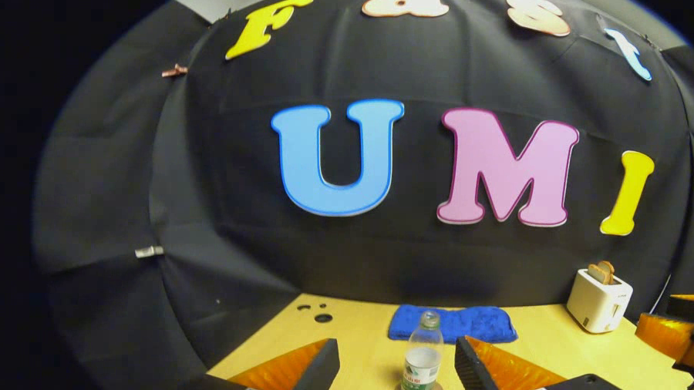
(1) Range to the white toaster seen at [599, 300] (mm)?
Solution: Around 319 mm
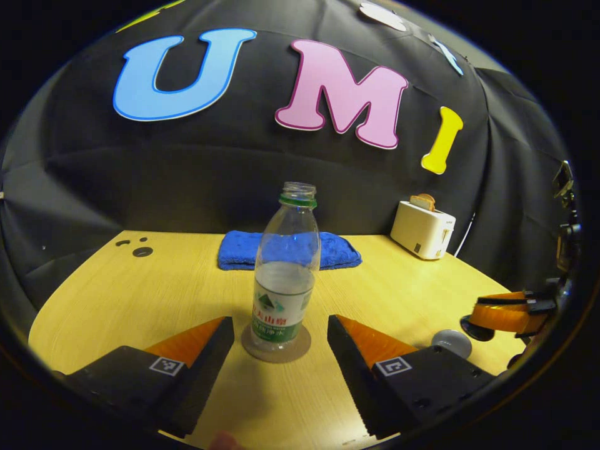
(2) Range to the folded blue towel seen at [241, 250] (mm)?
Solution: Around 408 mm
